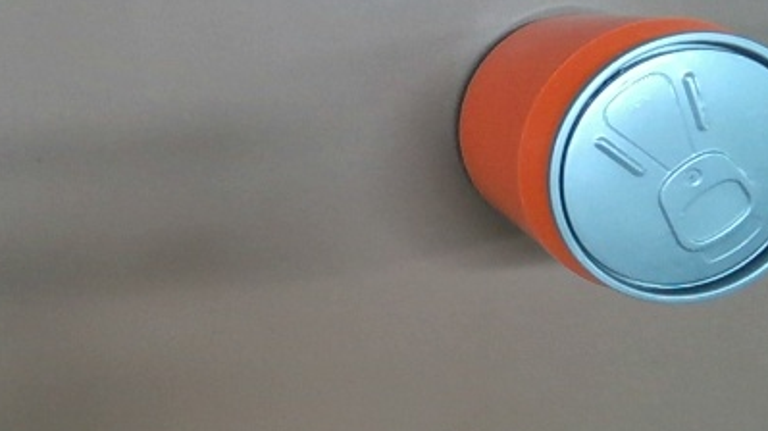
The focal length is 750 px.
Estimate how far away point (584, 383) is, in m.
0.687
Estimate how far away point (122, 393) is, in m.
0.697
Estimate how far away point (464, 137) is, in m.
0.606
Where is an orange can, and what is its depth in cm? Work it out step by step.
Location: (653, 147)
Edges: (592, 280), (690, 19)
Apparent size = √((690 − 592)² + (280 − 19)²) = 279 px
Physical size ≈ 16.4 cm
Depth = focal length × physical size / apparent size = 750 × 16.4 / 279 = 44.1 cm
